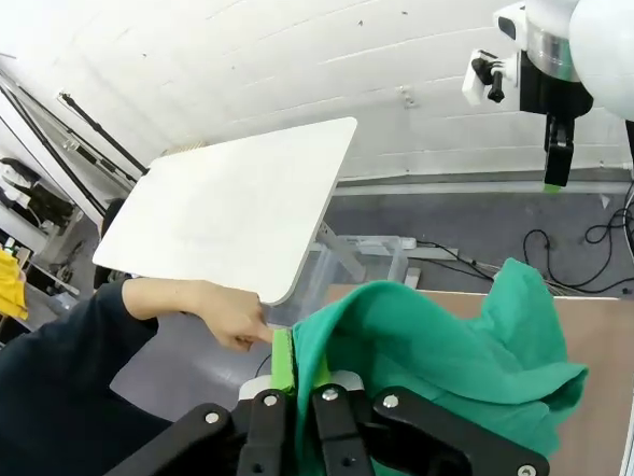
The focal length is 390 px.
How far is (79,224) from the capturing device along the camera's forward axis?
4.588 m

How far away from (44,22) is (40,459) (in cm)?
244.0

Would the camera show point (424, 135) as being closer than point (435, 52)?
No

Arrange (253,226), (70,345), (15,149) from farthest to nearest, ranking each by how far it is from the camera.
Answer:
(15,149) → (253,226) → (70,345)

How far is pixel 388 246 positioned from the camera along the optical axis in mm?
1783

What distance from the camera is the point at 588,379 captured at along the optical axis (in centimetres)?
45.7

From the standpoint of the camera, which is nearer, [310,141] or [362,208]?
[310,141]

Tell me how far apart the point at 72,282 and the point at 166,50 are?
319.2cm

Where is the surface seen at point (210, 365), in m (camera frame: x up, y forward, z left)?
(-0.723, 2.069, 0.600)

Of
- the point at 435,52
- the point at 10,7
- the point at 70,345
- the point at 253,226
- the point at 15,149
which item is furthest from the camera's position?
the point at 15,149

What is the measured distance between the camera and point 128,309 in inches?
23.56

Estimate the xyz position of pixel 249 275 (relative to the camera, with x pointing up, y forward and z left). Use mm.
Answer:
(-93, 960, 169)

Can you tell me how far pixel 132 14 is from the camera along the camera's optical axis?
1544 millimetres

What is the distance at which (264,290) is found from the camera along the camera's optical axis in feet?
2.970

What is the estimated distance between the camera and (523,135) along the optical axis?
1456 millimetres

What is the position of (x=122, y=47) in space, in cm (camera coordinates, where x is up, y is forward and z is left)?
(105.2, 178.5, 107.0)

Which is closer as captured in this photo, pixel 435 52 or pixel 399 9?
pixel 399 9

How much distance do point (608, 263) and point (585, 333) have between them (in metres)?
1.074

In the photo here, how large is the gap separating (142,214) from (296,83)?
0.897 m

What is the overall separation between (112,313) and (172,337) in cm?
193.2

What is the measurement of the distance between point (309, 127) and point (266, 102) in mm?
805

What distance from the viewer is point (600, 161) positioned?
1.361 m

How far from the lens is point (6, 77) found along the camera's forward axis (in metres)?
2.319
